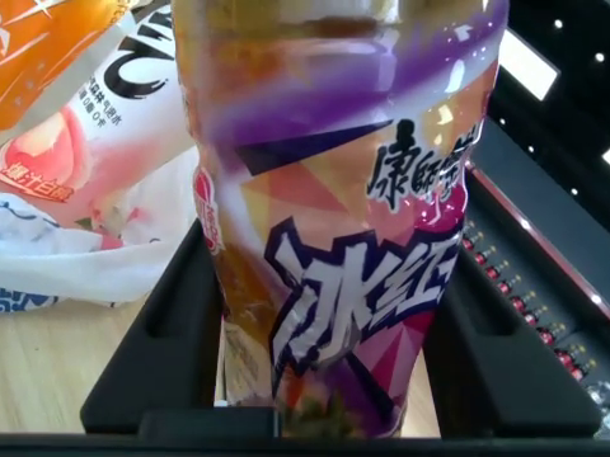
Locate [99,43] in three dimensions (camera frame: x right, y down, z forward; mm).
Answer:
(-132, -119, 260)

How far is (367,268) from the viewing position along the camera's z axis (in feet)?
0.247

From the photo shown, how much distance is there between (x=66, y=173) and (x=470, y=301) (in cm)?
20.2

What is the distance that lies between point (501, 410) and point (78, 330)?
24.1cm

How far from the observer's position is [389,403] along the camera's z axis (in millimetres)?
96

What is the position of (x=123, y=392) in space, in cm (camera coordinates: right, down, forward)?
(-3.0, 2.7, 6.7)

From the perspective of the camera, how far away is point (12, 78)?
238mm

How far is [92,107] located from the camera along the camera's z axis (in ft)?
0.664

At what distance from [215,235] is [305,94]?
0.034 m

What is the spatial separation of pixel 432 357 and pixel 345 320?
29 mm

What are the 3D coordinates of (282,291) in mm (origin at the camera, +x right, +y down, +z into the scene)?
(-4, 12, 78)

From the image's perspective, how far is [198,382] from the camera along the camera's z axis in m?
0.074

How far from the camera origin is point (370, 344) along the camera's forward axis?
0.085 meters

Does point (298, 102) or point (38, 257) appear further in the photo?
point (38, 257)

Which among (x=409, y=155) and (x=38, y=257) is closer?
(x=409, y=155)

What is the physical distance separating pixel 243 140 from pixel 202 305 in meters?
0.038

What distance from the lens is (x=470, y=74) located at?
6.6cm

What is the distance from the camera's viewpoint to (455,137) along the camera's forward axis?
0.230 ft

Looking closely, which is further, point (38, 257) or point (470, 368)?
point (38, 257)

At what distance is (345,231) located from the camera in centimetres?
7.1
